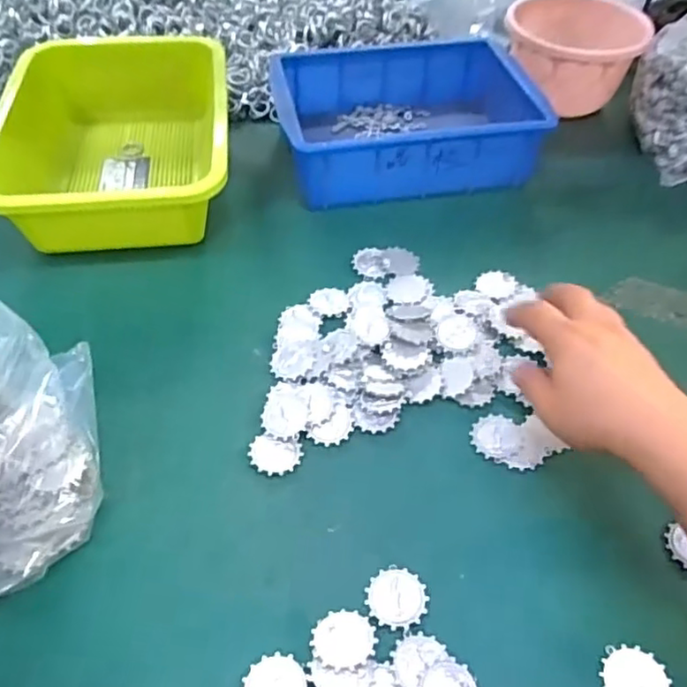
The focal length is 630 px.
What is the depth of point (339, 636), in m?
0.332
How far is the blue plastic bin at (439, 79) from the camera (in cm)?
62.5
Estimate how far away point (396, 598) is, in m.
0.350
